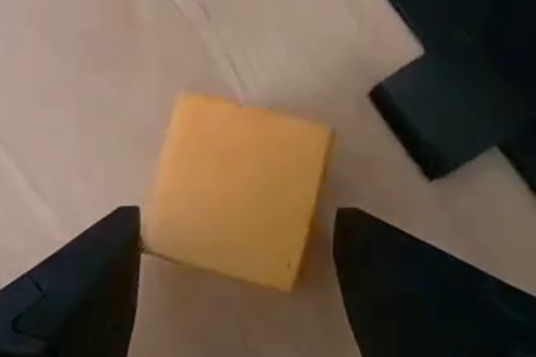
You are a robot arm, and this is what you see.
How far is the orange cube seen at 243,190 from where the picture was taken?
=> 9.8 cm
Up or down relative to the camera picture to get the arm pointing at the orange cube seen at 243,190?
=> up
